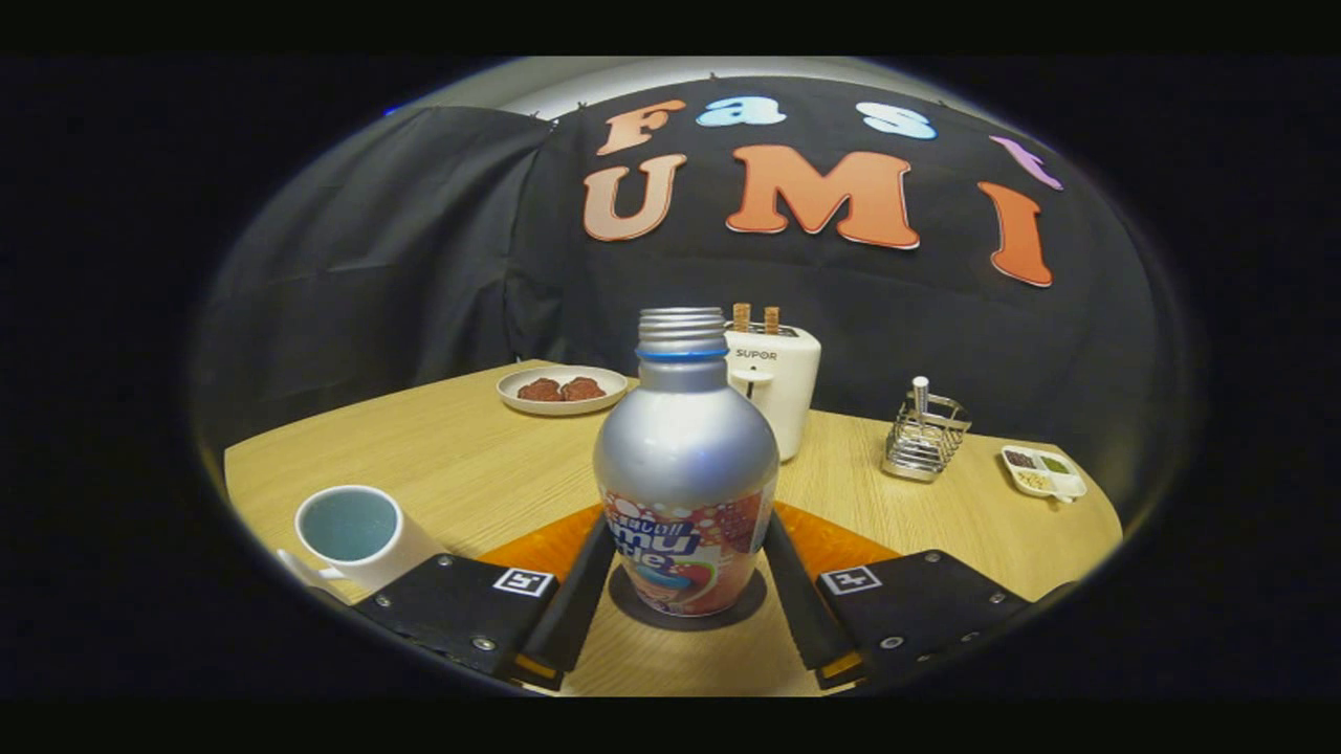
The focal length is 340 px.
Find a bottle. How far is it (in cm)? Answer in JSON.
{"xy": [686, 461], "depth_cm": 9.8}
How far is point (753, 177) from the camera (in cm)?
61.1
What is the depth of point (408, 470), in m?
0.283
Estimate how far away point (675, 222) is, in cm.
73.7
